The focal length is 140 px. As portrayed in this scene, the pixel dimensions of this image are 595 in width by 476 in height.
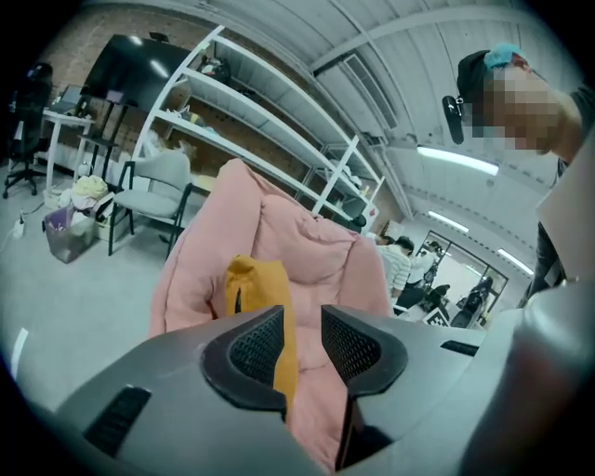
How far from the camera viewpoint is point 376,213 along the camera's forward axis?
2627 millimetres

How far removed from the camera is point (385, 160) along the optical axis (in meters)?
2.368

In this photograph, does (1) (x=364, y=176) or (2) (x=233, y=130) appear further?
(1) (x=364, y=176)

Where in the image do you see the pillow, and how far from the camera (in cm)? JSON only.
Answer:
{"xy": [257, 278], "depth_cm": 18.9}

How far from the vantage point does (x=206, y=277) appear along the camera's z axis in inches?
6.54

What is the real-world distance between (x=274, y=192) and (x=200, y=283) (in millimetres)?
298

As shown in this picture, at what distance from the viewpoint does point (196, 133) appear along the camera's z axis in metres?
0.868

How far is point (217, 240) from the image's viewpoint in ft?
0.665

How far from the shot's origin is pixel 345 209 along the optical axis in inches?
106.21

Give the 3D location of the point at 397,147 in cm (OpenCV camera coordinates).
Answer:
(181.3, -164.1, 203.6)

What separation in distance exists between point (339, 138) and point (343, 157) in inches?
10.49

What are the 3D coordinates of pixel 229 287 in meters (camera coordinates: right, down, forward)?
(-0.102, 0.076, 0.180)

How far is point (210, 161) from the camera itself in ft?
4.721

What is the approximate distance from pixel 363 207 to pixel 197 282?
8.532 ft

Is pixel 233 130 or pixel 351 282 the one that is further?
pixel 233 130

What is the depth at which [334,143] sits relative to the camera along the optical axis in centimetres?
179.1

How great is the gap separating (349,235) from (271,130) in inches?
62.90

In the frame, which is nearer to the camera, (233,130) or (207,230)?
(207,230)
